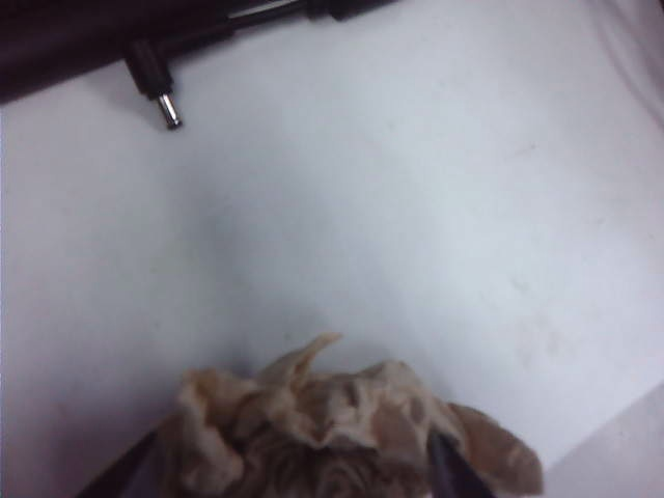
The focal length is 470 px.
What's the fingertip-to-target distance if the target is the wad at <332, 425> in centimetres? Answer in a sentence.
The gap from the gripper tips to the wad at <332, 425> is around 1.3 centimetres.

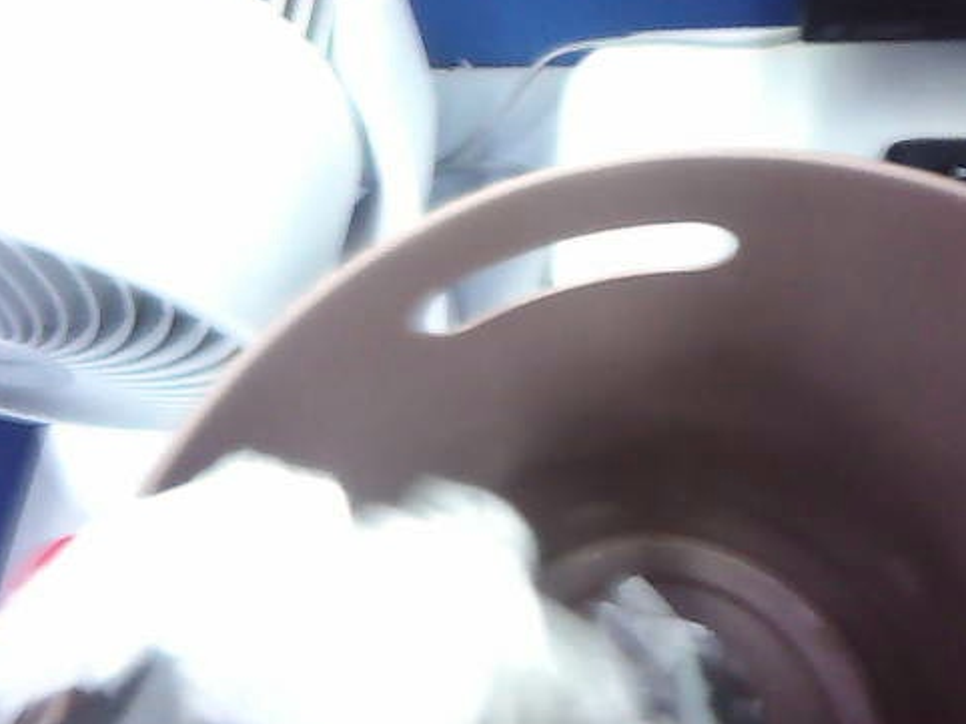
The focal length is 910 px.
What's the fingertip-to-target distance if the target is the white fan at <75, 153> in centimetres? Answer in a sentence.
The gap from the gripper tips to the white fan at <75, 153> is around 19.1 centimetres.

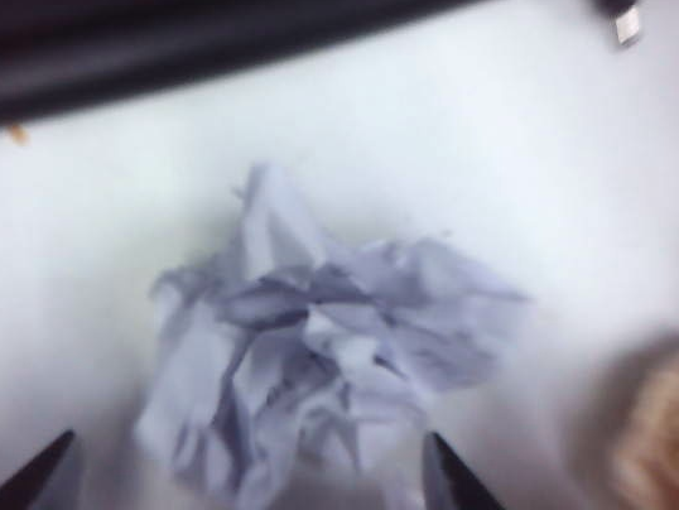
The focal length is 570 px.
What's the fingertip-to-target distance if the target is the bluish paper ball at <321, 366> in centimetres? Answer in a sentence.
The gap from the gripper tips to the bluish paper ball at <321, 366> is around 2.5 centimetres.

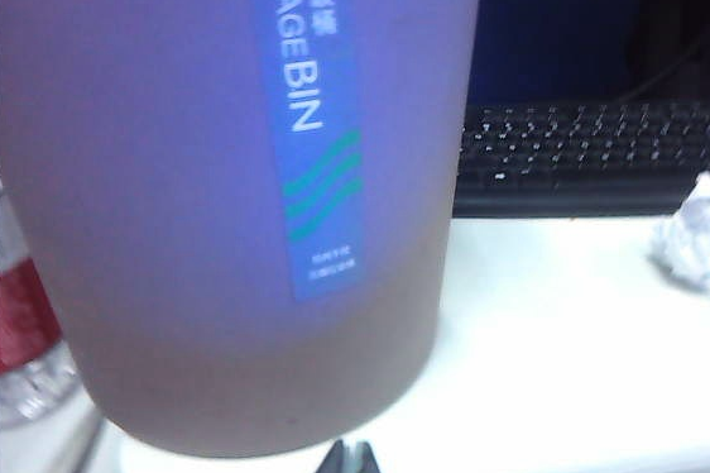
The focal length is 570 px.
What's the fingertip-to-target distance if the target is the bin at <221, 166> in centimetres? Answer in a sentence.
The gap from the gripper tips to the bin at <221, 166> is around 8.9 centimetres.

